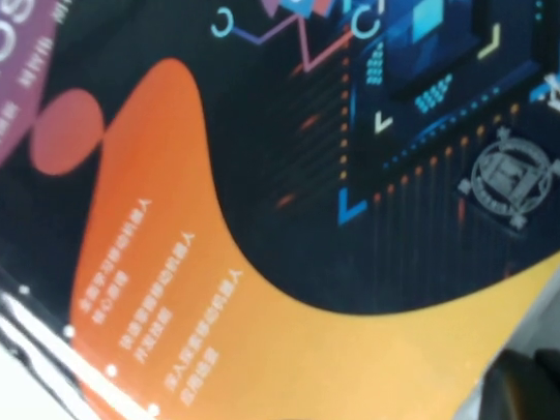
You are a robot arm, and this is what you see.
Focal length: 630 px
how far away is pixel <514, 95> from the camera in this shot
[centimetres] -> 10.3 centimetres or so.
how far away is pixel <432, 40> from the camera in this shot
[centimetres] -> 10.7 centimetres or so.
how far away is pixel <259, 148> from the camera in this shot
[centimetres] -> 11.8 centimetres or so.
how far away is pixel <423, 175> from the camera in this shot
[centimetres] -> 10.9 centimetres or so.
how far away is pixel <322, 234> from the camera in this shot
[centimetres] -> 11.5 centimetres or so.
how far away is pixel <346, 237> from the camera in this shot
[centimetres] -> 11.4 centimetres or so.
